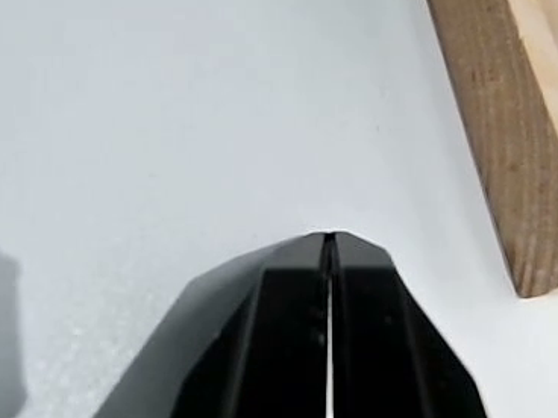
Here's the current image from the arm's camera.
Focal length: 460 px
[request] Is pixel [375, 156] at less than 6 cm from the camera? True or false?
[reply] false
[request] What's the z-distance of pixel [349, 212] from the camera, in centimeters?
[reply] Roughly 11.4 cm.
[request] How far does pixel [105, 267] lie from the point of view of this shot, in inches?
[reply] Its depth is about 3.3 in.
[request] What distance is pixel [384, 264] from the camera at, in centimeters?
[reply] I'd estimate 8.5 cm.
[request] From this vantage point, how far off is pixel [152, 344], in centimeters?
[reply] Roughly 8.3 cm.
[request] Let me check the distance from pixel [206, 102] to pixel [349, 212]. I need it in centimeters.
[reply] Best guess: 4.3 cm.
